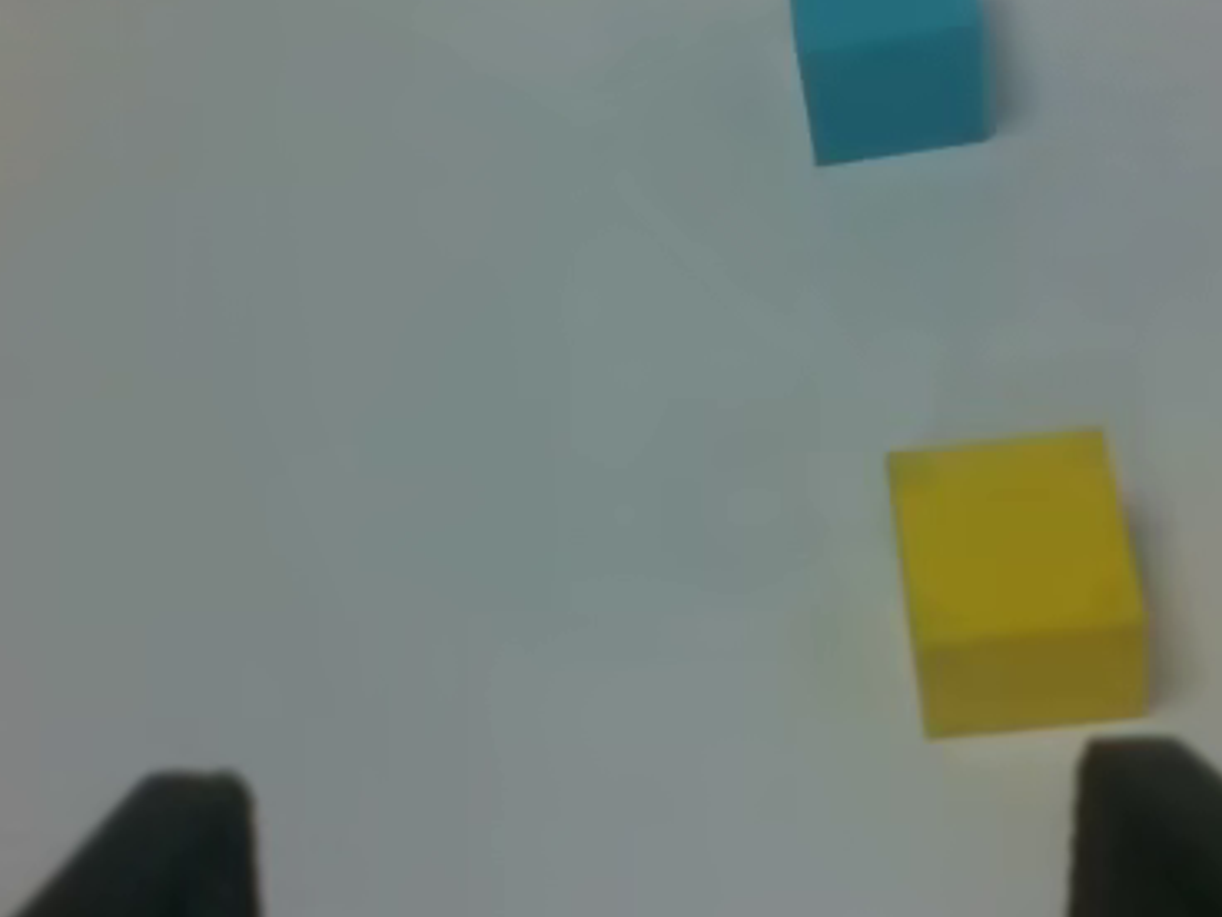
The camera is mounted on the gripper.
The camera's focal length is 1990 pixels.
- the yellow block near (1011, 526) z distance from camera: 36.1 cm.
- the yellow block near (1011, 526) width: 3.9 cm.
